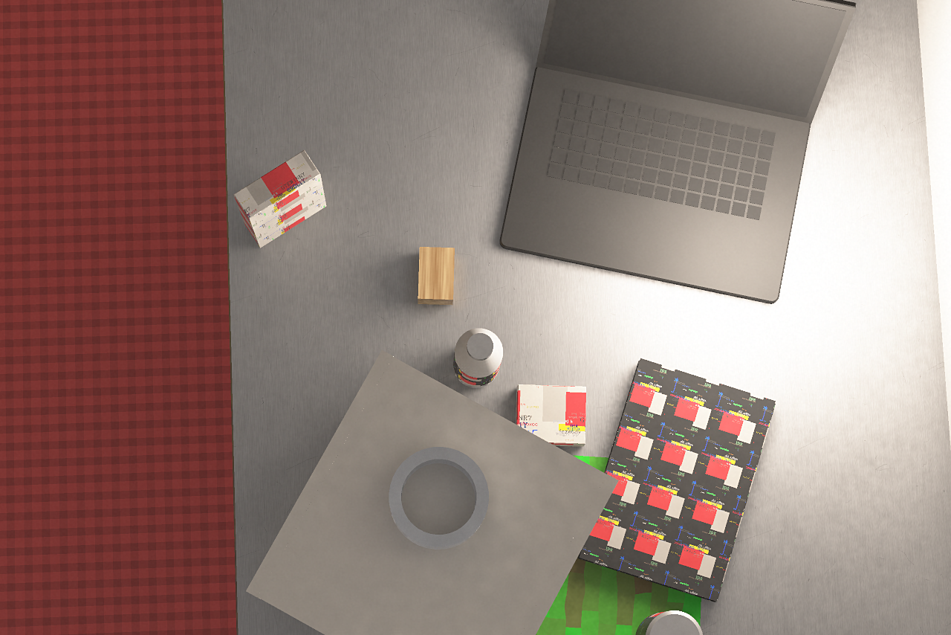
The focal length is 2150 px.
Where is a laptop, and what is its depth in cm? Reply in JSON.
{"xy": [672, 137], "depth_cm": 262.5}
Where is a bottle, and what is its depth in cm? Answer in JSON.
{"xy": [477, 358], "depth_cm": 242.9}
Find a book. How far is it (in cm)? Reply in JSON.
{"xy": [679, 479], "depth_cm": 254.9}
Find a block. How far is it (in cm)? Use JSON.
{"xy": [436, 276], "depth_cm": 256.3}
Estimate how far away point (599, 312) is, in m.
2.602
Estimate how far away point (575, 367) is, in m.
2.590
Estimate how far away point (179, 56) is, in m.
3.387
